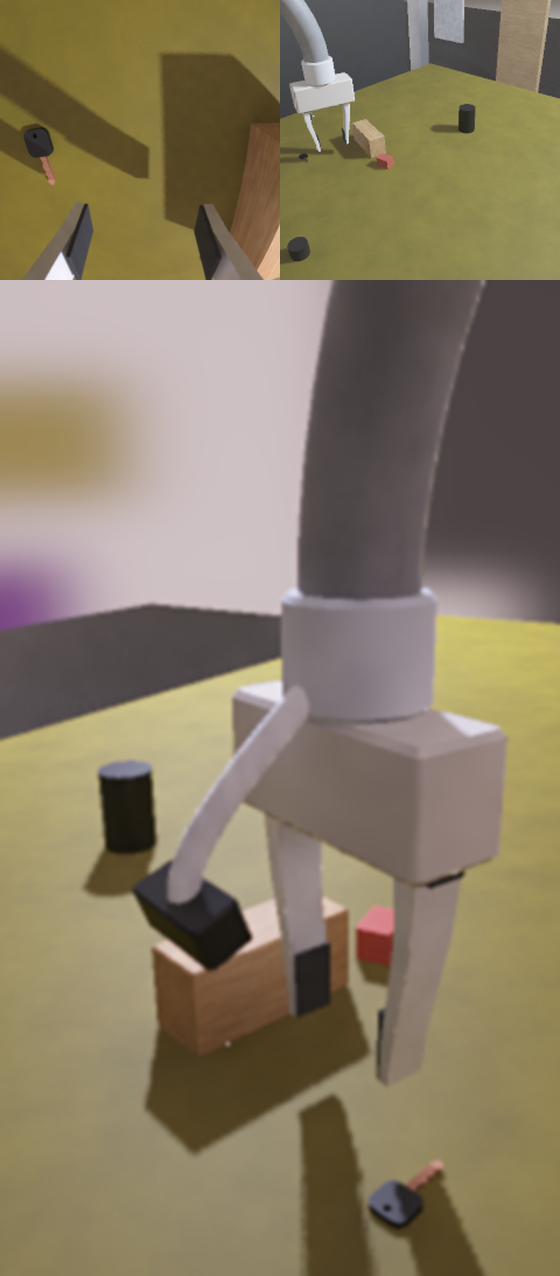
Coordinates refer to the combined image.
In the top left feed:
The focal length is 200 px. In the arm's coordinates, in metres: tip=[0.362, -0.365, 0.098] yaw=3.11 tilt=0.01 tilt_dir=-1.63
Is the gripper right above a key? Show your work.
Key: at (41, 149)
Going straight down, the gripper lands at: (144, 190)
Gap right in the image ≈ -0.071 m
Gap up in the image ≈ 0.033 m
Image right, in the arm's axes = (cos(yaw), sin(yaw)) = (cos(3.11), sin(3.11)) = (-1.000, 0.032)
Image up, in the arm's axes = (-sin(yaw), cos(yaw)) = (-0.032, -1.000)
Move = gap right * image right + gap up * image up = -0.071 * (-1.000, 0.032) + 0.033 * (-0.032, -1.000) = (0.070, -0.035) m
Target = tip + move = (0.362, -0.365) + (0.070, -0.035) = (0.432, -0.400) m
Length of the move = sqrt(0.070^2 + (-0.035)^2) = 0.078 m
Lined up (within 0.02 m)? 0.078 >= 0.02, so no
